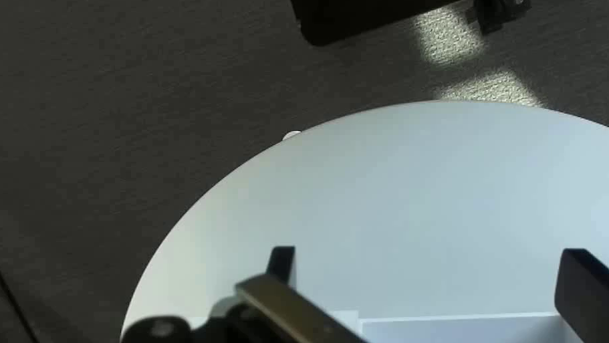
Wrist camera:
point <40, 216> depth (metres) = 1.53
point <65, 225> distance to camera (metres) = 1.52
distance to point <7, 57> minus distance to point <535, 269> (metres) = 0.85
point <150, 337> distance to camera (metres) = 0.10
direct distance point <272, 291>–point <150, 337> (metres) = 0.03
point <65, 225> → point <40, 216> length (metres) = 0.08
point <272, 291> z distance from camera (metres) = 0.11
